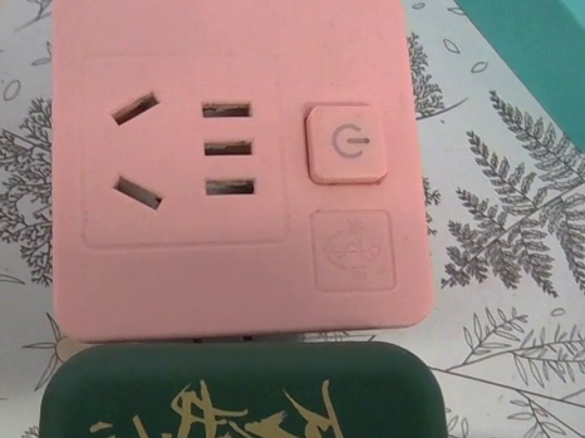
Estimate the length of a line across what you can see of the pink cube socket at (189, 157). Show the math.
Physical span: about 5.8 cm
Edges: (52, 162), (418, 151)
Apparent span = sqrt((418 - 52)^2 + (162 - 151)^2) = 366 px
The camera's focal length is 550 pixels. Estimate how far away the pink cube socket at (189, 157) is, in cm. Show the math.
Distance from the camera = focal length * physical span / apparent span = 550 * 5.8 / 366 = 8.7 cm
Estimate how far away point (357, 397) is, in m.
0.073
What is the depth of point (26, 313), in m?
0.162
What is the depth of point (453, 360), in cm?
17.4
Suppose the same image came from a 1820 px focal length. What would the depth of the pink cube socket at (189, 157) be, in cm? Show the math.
Distance from the camera = focal length * physical span / apparent span = 1820 * 5.8 / 366 = 28.8 cm
